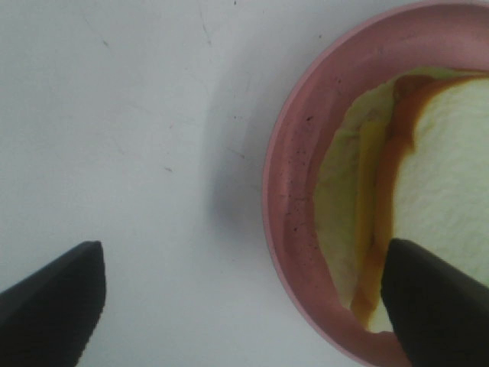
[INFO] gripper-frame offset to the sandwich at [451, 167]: right by 0.101 meters; up by 0.006 meters; forward by 0.070 meters
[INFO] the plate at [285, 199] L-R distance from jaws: right by 0.026 meters
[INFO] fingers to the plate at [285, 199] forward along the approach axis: 0.102 meters
